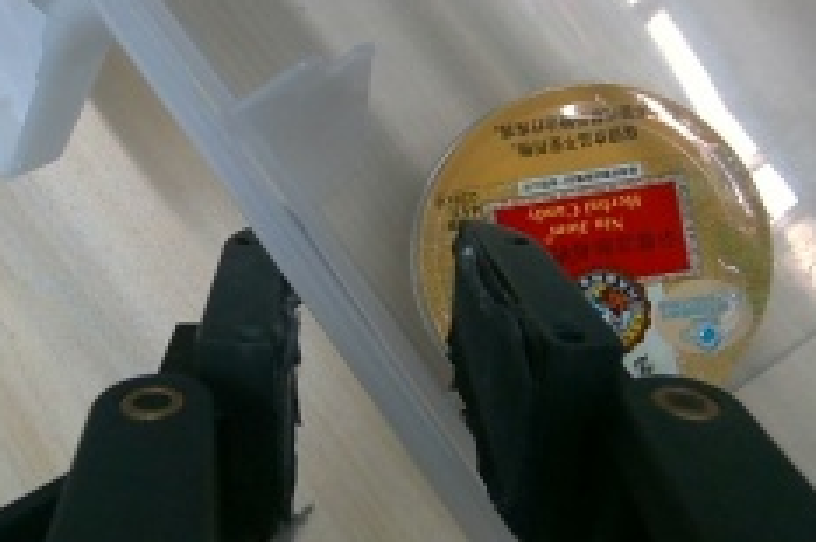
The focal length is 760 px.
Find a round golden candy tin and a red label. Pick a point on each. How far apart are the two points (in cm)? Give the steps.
Round golden candy tin: at (593, 166), depth ≈ 15.0 cm
Red label: at (618, 229), depth ≈ 14.9 cm
Difference across the image ≈ 1.3 cm
Depth difference = 15.0 − 14.9 = 0.1 cm
Total distance = √(difference across the image² + depth difference²) = √(1.3² + 0.1²) = 1.3 cm
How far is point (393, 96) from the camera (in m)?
0.18
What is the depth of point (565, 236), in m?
0.15
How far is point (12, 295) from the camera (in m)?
0.18
